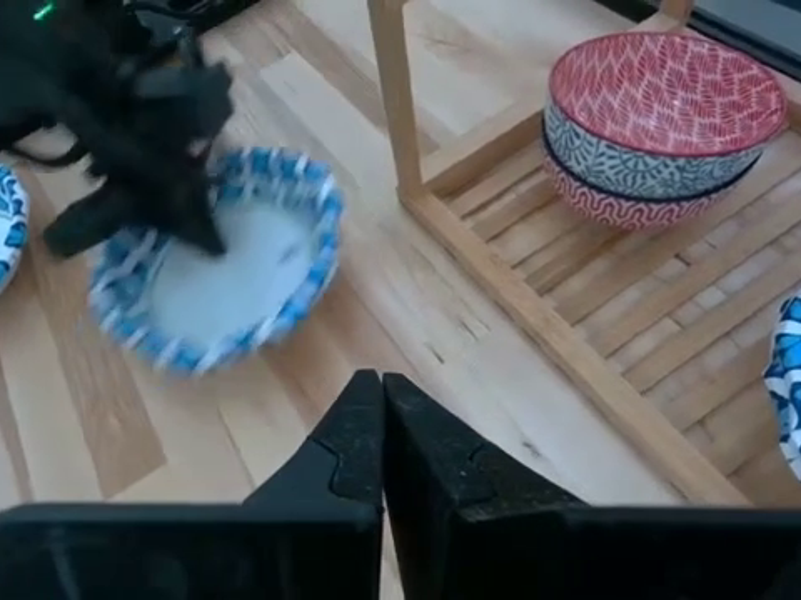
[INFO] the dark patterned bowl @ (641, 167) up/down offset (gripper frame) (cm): up 2.5
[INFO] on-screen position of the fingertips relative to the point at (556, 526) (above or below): above
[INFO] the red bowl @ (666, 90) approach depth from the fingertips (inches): 9.4
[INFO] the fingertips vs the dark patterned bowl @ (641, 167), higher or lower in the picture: lower
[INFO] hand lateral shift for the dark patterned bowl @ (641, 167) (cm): right 15.0
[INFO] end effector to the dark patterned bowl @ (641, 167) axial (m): 0.195
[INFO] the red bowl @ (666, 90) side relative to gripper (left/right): right
